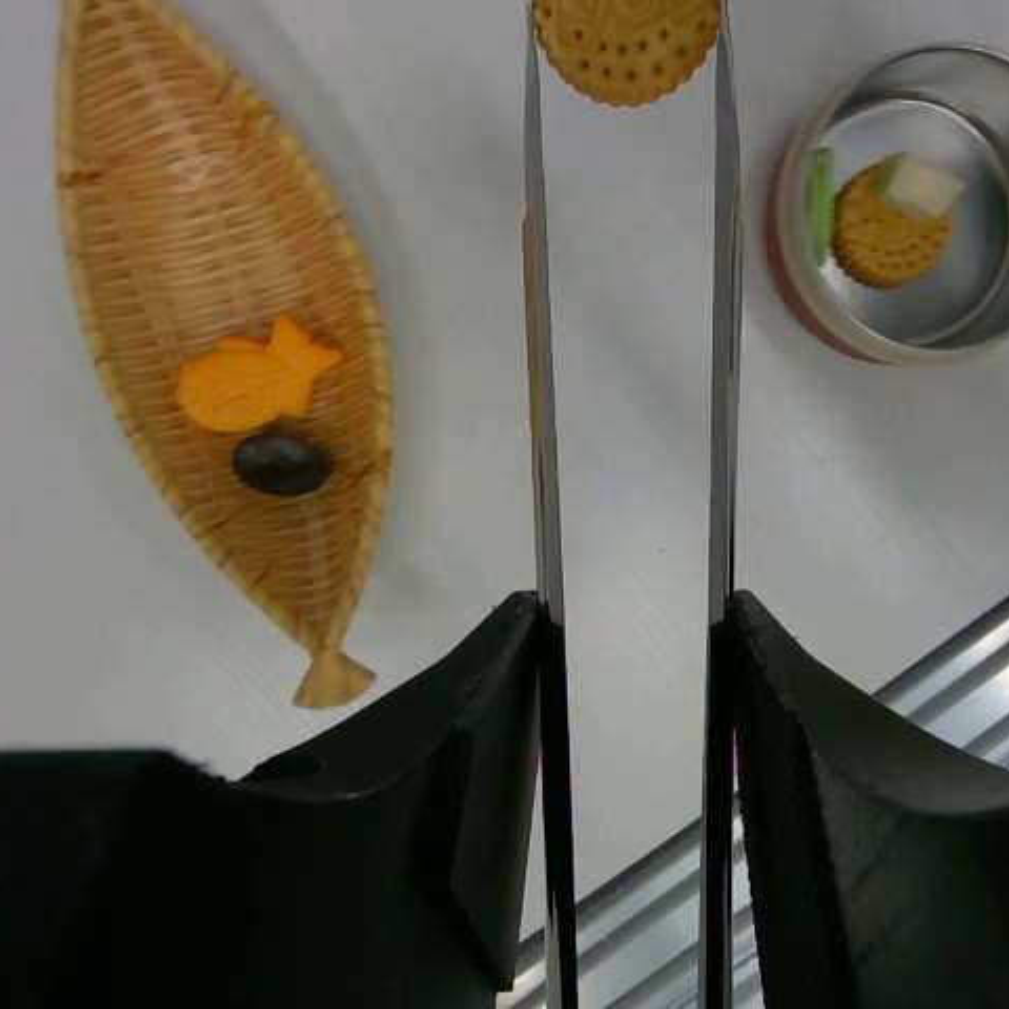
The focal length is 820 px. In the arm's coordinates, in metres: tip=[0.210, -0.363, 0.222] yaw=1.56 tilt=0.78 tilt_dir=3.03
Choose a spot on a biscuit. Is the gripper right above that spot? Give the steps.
Biscuit: pixel (623, 51)
Where the gripper would land: (593, 503)
Gap right in the image: about 0.001 m
Gap up in the image: about 0.107 m
Image right, in the arm's axes = (cos(yaw), sin(yaw)) = (cos(1.56), sin(1.56)) = (0.011, 1.000)
Image up, in the arm's axes = (-sin(yaw), cos(yaw)) = (-1.000, 0.011)
Move = gap right * image right + gap up * image up = 0.001 * (0.011, 1.000) + 0.107 * (-1.000, 0.011) = (-0.107, 0.002) m
New position = tip + move = (0.210, -0.363) + (-0.107, 0.002) = (0.103, -0.361) m
Distance to move = sqrt((-0.107)^2 + 0.002^2) = 0.107 m
Lined up (within 0.02 m)? 0.107 >= 0.02, so no
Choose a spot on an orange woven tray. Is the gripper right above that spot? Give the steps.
Orange woven tray: pixel (207, 230)
Where the gripper would land: (593, 503)
Gap right in the image: about -0.149 m
Gap up in the image: about 0.110 m
Image right, in the arm's axes = (cos(yaw), sin(yaw)) = (cos(1.56), sin(1.56)) = (0.011, 1.000)
Image up, in the arm's axes = (-sin(yaw), cos(yaw)) = (-1.000, 0.011)
Move = gap right * image right + gap up * image up = -0.149 * (0.011, 1.000) + 0.110 * (-1.000, 0.011) = (-0.112, -0.148) m
New position = tip + move = (0.210, -0.363) + (-0.112, -0.148) = (0.098, -0.511) m
Distance to move = sqrt((-0.112)^2 + (-0.148)^2) = 0.186 m
Lined up (within 0.02 m)? 0.186 >= 0.02, so no
